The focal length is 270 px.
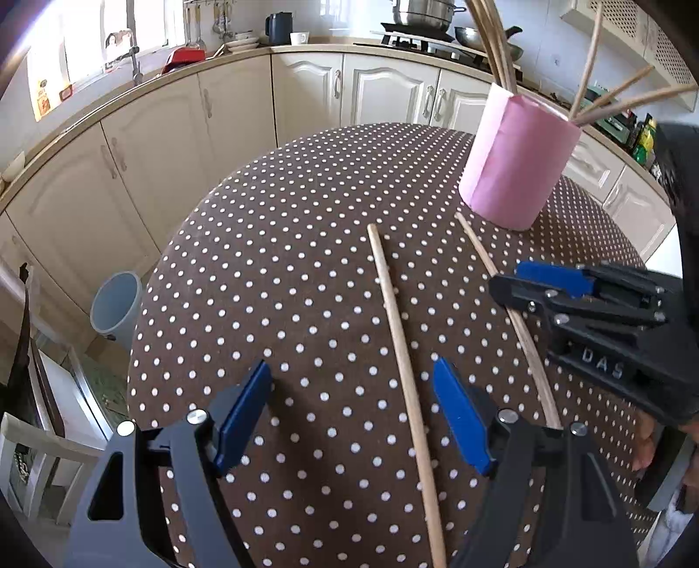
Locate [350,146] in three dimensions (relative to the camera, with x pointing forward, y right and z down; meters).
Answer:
(0.295, -0.001, -0.176)

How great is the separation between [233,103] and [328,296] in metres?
1.42

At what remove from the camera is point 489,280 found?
191mm

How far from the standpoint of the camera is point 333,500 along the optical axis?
10.6cm

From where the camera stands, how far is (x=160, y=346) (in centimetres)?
14.4

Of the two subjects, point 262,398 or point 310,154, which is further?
point 310,154

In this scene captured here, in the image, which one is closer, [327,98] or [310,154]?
[310,154]

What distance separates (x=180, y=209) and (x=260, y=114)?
28.13 inches

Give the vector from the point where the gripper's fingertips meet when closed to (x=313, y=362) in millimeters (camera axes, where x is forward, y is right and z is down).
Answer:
(18, -21, 5)

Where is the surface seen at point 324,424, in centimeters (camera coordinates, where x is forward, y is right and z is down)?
(13.0, -1.4, 6.9)

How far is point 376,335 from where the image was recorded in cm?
16.1

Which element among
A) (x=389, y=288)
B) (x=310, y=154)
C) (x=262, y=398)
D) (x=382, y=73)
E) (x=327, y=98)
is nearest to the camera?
(x=262, y=398)

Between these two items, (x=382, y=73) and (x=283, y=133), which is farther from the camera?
(x=283, y=133)

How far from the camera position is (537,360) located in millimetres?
150

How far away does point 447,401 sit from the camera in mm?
102

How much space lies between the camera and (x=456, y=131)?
36.5cm

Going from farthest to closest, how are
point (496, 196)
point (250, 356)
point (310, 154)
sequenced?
point (310, 154)
point (496, 196)
point (250, 356)

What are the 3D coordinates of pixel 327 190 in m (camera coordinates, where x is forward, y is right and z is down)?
(0.240, -0.022, -0.095)

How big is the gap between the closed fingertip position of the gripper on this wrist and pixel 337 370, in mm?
21

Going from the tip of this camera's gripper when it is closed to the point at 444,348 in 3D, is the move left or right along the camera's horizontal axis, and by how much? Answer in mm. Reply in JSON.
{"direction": "right", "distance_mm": 58}

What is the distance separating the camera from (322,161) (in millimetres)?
270

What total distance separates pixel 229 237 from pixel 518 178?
0.25m

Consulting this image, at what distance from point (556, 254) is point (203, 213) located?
34.8 centimetres

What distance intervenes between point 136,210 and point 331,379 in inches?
47.77

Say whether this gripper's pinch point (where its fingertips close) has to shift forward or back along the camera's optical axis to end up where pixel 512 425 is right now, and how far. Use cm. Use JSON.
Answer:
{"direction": "back", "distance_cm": 6.4}

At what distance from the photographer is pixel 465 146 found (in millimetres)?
332

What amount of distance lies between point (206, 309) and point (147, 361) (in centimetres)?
5.7
